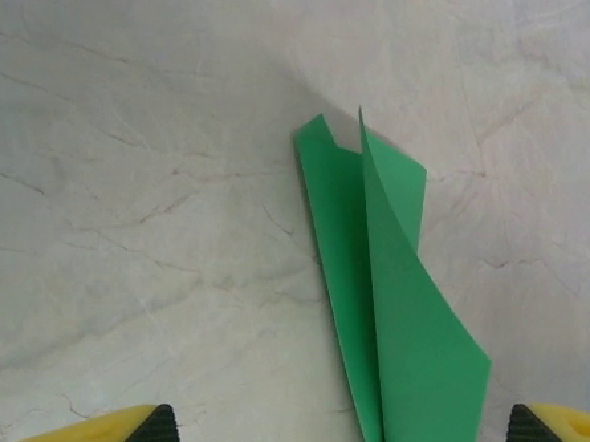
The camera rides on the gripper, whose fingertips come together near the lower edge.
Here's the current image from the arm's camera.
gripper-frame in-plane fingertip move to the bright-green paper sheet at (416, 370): Right: 3 centimeters, down: 5 centimeters.
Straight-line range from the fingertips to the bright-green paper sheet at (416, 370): 10 centimeters.
